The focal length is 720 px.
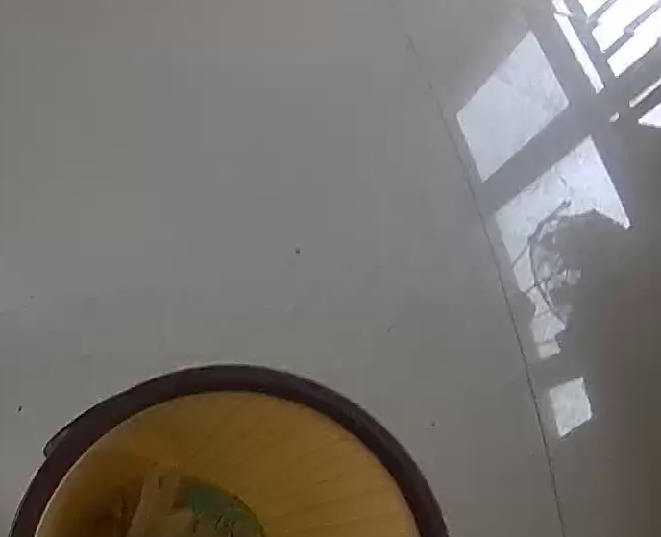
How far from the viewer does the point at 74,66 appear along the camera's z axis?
27.29 inches

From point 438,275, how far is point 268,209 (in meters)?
0.186

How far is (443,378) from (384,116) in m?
0.300

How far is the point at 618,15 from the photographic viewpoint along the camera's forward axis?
111.8cm

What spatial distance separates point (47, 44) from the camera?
0.694 m

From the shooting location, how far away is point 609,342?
2.672ft

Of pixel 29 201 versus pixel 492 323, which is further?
pixel 492 323

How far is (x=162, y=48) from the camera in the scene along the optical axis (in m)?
0.739

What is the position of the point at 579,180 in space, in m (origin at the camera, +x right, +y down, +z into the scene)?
(0.322, -0.130, 0.898)

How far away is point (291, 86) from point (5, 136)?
0.303m

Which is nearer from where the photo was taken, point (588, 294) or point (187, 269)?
point (187, 269)

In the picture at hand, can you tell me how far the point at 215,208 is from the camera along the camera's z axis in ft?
2.237

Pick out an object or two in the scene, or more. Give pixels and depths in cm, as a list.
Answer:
- bin (420, 492): 37.6 cm

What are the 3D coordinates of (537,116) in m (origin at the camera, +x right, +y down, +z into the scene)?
(0.272, -0.210, 0.912)

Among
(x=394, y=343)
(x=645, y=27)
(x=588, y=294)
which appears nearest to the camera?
(x=394, y=343)

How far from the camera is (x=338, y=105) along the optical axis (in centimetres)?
78.9

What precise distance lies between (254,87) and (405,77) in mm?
194

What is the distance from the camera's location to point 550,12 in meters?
1.031
